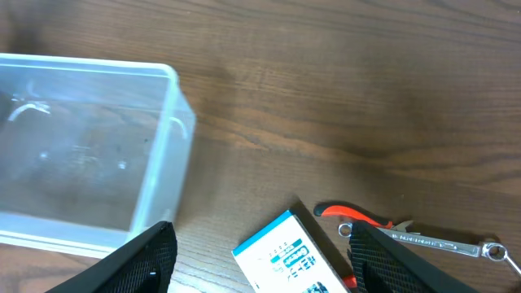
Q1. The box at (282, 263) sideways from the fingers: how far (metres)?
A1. 0.024 m right, roughly.

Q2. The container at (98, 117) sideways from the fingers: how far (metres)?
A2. 0.224 m left, roughly.

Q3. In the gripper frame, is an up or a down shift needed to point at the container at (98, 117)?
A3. It's down.

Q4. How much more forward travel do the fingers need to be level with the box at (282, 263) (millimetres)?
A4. 116 mm from the fingertips.

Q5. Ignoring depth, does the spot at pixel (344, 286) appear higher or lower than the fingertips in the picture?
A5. The spot at pixel (344, 286) is lower in the picture.

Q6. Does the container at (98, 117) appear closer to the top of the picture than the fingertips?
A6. Yes.

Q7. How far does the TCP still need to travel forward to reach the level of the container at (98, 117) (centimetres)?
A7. Estimated 27.5 cm.

